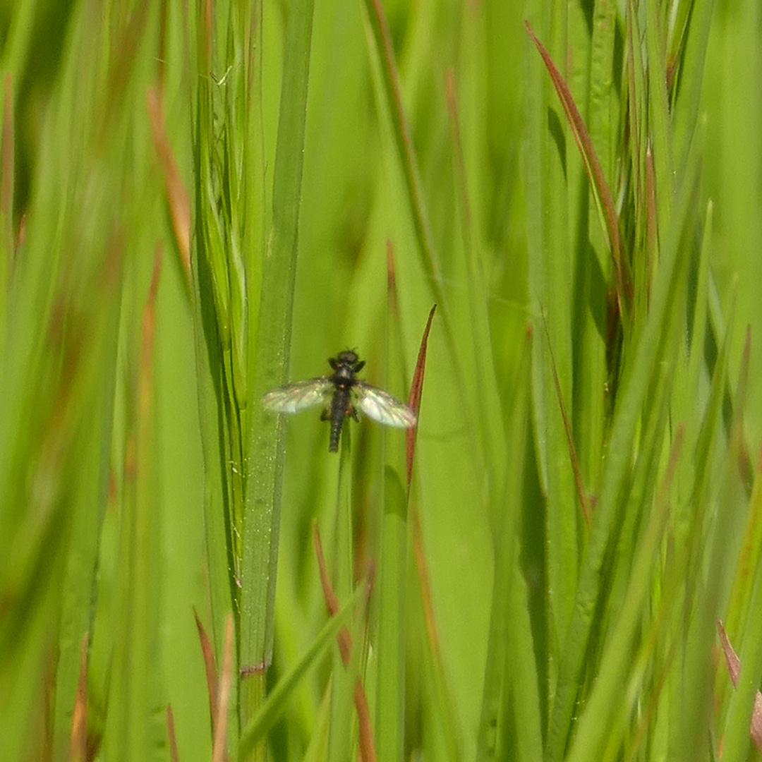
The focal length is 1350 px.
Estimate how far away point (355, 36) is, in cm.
12.6
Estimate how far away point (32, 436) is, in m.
0.080
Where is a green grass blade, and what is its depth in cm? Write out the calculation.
Position in the image: (293, 679)
Opposite edges: (238, 758), (363, 587)
Size in the image = sqrt((363 - 238)^2 + (758 - 587)^2) = 212 px
Actual size: about 1.4 cm
Distance = focal length * actual size / size in the image = 1350 * 1.4 / 212 = 8.9 cm
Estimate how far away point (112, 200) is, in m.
0.080
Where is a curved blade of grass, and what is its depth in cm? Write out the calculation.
Position in the image: (593, 177)
Opposite edges: (526, 21), (625, 321)
Size in the image = sqrt((625 - 526)^2 + (321 - 21)^2) = 316 px
Actual size: about 2.6 cm
Distance = focal length * actual size / size in the image = 1350 * 2.6 / 316 = 11.1 cm
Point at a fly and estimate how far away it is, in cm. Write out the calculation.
Position in the image: (340, 398)
Opposite edges: (268, 392), (415, 413)
Size in the image = sqrt((415 - 268)^2 + (413 - 392)^2) = 148 px
Actual size: about 1.3 cm
Distance = focal length * actual size / size in the image = 1350 * 1.3 / 148 = 11.9 cm
